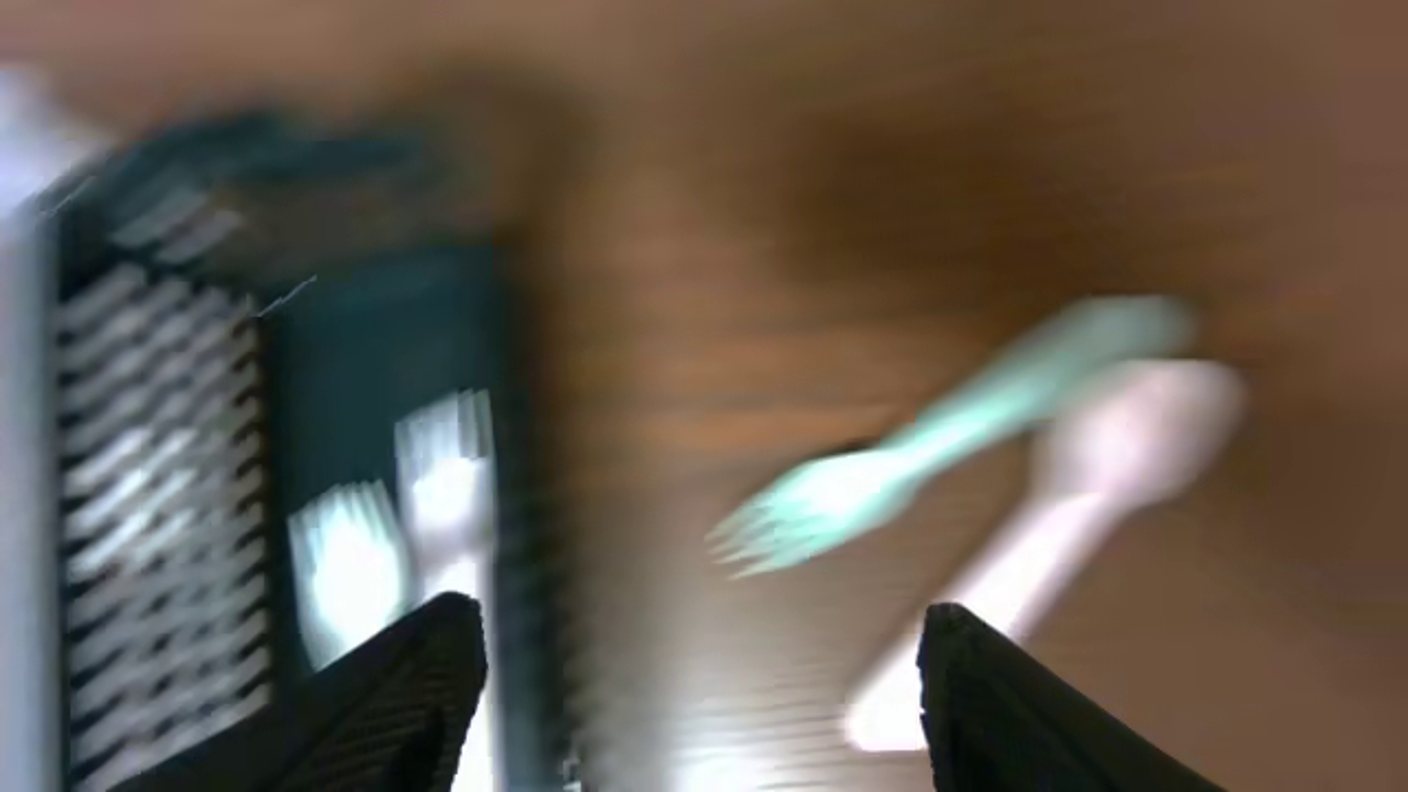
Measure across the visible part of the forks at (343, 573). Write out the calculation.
Actual span ≈ 4.2 cm
Endpoints: (295, 580), (406, 566)
Span in pixels = √((406 − 295)² + (580 − 566)²) = 112 px
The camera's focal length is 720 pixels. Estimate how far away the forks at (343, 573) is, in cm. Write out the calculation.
Depth = focal length × actual span ÷ span in pixels = 720 × 4.2 ÷ 112 = 27.0 cm
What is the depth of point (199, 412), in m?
0.23
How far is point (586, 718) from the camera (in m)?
0.25
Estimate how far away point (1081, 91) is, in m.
0.25
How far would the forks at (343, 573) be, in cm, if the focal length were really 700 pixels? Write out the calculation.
Depth = focal length × actual span ÷ span in pixels = 700 × 4.2 ÷ 112 = 26.2 cm
